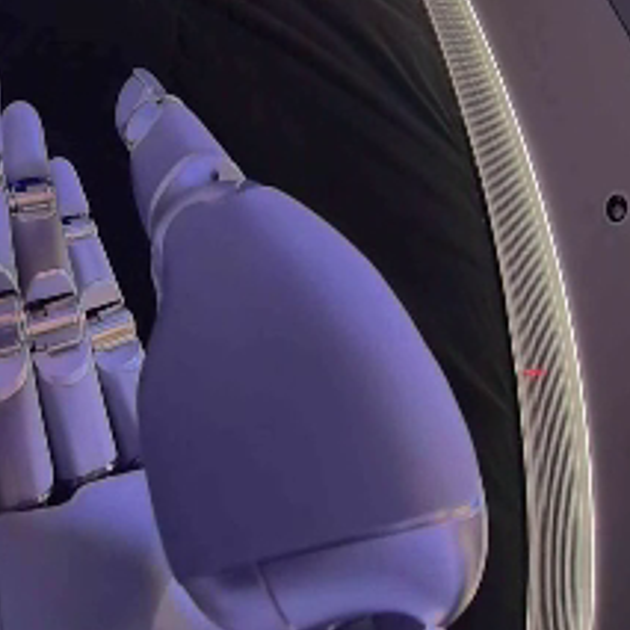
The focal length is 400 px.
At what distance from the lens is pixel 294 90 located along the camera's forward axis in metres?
1.061

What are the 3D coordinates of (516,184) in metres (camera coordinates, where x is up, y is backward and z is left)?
(0.457, -1.841, -1.008)

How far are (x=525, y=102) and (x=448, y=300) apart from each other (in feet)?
3.144

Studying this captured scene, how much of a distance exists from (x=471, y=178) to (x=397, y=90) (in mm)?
614

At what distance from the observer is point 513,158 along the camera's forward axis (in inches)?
72.74

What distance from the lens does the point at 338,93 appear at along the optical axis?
1.233 metres

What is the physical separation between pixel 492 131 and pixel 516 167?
210 mm

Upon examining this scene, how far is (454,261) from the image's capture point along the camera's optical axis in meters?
1.565

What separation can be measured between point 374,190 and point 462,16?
1.454 m

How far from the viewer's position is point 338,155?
1151mm

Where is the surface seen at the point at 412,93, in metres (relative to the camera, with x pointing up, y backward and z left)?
(0.757, -1.667, -0.470)

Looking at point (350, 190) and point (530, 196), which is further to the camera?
point (530, 196)

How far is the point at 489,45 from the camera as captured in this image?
1.864m

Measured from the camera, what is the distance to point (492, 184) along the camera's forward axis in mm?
1941

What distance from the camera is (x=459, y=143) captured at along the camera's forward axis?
1.944 meters

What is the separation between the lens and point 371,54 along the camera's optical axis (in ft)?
4.846

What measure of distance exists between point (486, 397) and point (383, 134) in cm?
88.7

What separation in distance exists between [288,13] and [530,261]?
1.377m

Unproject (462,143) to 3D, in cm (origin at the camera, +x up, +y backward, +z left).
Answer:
(67.3, -198.8, -80.5)
